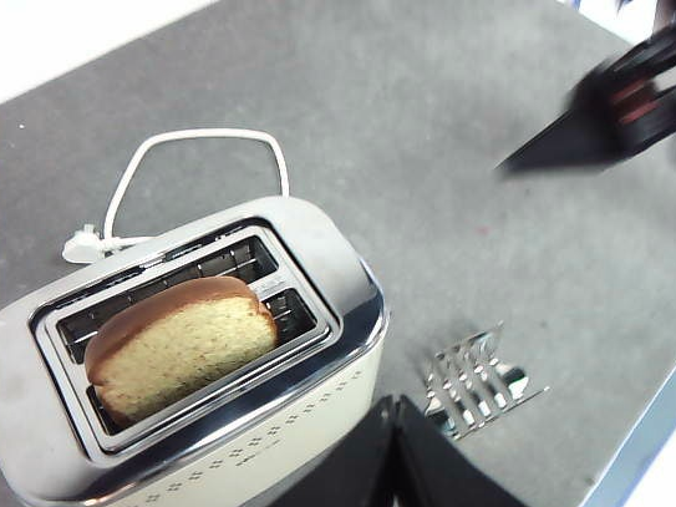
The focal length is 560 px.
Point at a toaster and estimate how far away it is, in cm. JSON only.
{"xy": [192, 461], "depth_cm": 33.0}
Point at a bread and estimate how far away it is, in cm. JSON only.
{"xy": [183, 336], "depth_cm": 34.5}
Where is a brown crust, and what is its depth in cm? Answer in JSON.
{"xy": [131, 320], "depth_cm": 33.0}
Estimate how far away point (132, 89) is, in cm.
70.7
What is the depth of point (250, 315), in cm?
36.8
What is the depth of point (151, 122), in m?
0.683
